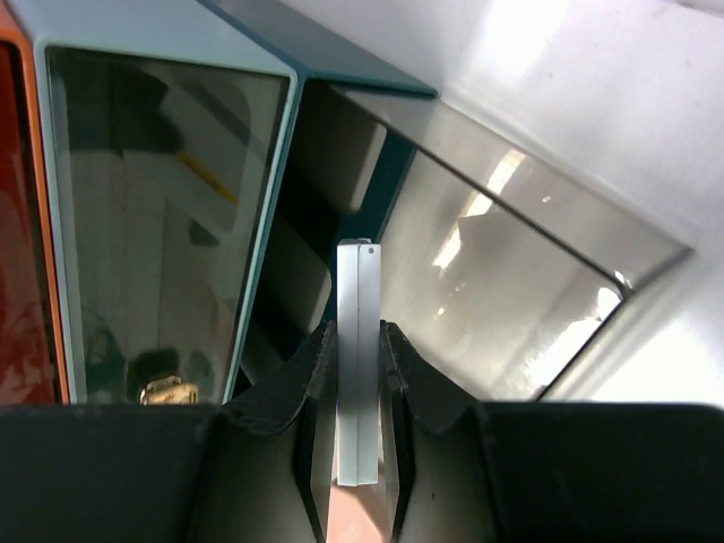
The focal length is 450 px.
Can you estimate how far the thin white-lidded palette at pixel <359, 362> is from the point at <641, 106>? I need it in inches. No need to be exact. 5
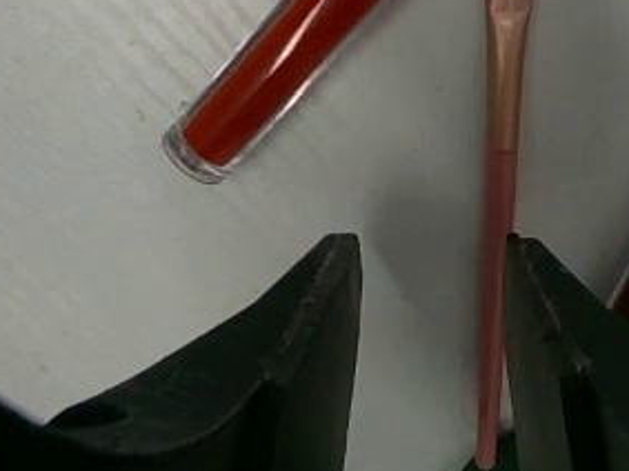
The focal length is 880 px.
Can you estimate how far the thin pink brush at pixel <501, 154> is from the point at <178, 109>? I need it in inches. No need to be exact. 2
